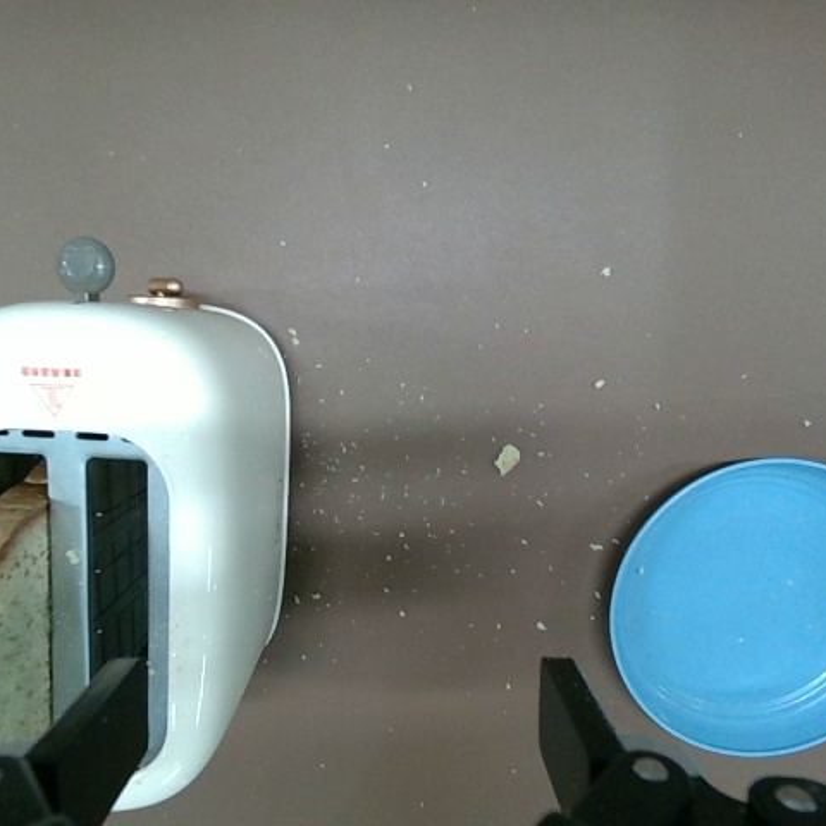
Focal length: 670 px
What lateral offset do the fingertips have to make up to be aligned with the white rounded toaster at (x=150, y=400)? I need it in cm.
8.3 cm left.
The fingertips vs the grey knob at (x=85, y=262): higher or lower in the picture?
Lower.
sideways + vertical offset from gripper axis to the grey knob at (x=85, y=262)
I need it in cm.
11.4 cm left and 11.7 cm up.
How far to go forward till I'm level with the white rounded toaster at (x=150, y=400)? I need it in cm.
10.2 cm.
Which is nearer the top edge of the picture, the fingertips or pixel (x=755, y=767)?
The fingertips.
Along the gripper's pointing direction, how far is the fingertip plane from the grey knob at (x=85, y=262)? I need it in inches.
4.7 in.
